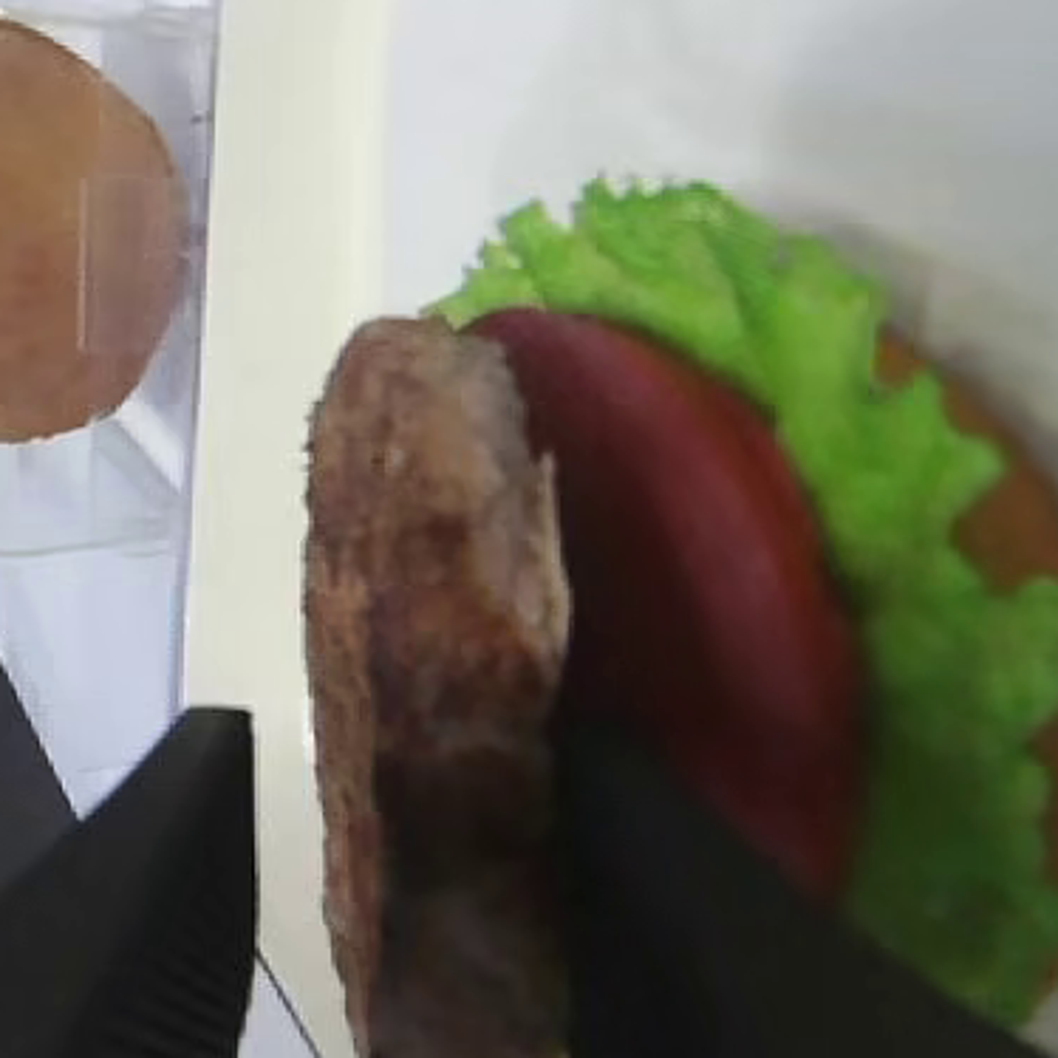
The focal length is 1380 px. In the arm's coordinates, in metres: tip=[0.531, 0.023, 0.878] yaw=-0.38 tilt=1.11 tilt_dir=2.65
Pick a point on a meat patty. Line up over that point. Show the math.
Meat patty: at (434, 824)
Spot straight below the gripper: (680, 721)
Error right in the image ≈ 0.009 m, after correcting for the viewing angle (in raw pixels, the point is left of the landing spot)
Error up in the image ≈ 0.000 m
Image right, in the arm's axes = (cos(yaw), sin(yaw)) = (cos(-0.38), sin(-0.38)) = (0.929, -0.371)
Image up, in the arm's axes = (-sin(yaw), cos(yaw)) = (0.371, 0.929)
Move = error right × image right + error up × image up = 0.009 × (0.929, -0.371) + 0.000 × (0.371, 0.929) = (0.008, -0.003) m
New position = tip + move = (0.531, 0.023) + (0.008, -0.003) = (0.539, 0.020) m
Distance to move = √(0.008² + (-0.003)²) = 0.009 m
Lined up before the move (within 0.02 m)? 0.009 < 0.02, so yes
